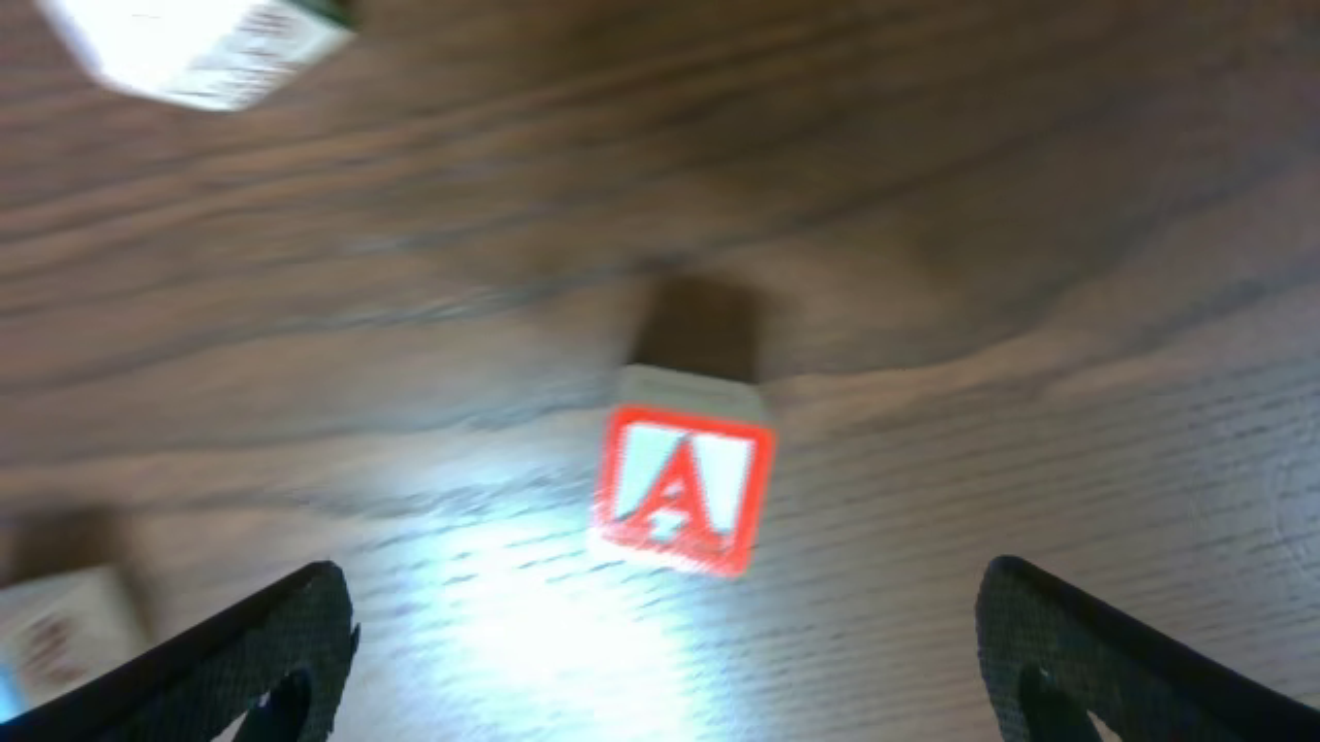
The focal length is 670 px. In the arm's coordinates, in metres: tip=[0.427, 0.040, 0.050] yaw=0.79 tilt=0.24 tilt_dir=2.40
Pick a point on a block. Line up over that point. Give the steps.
Block: at (689, 433)
Spot straight below the gripper: (655, 524)
Gap right in the image ≈ 0.006 m
Gap up in the image ≈ 0.018 m
Image right, in the arm's axes = (cos(yaw), sin(yaw)) = (cos(0.79), sin(0.79)) = (0.704, 0.710)
Image up, in the arm's axes = (-sin(yaw), cos(yaw)) = (-0.710, 0.704)
Move = gap right × image right + gap up × image up = 0.006 × (0.704, 0.710) + 0.018 × (-0.710, 0.704) = (-0.009, 0.017) m
Goal = tip + move = (0.427, 0.040) + (-0.009, 0.017) = (0.418, 0.057) m
Distance to move = √((-0.009)² + 0.017²) = 0.019 m
Lined up to begin with (within 0.02 m)? 0.019 < 0.02, so yes
